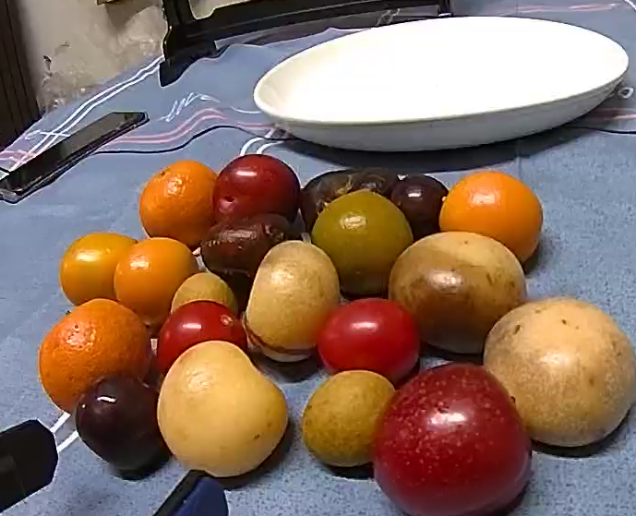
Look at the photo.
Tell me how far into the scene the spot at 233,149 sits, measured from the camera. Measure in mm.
373mm.
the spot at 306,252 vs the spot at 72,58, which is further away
The spot at 72,58.
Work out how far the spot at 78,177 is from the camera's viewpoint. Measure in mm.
432mm.
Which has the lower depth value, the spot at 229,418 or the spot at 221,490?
The spot at 221,490.
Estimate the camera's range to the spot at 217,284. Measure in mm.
215mm.
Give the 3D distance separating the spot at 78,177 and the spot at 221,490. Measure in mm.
383mm.
